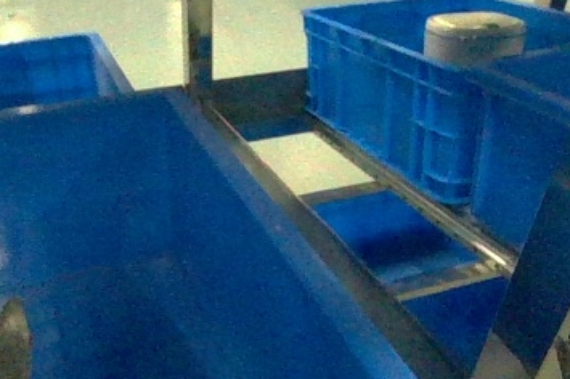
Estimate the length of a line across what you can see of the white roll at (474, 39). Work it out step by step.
True size ≈ 13.9 cm
Edges: (424, 39), (524, 39)
Size in pixels = 524 - 424 = 100 px
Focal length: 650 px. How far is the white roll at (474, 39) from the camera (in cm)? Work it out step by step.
Depth = focal length × true size / size in pixels = 650 × 13.9 / 100 = 90.3 cm
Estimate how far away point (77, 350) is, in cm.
53.7
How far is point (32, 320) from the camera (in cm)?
56.7
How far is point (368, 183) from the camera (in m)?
0.945
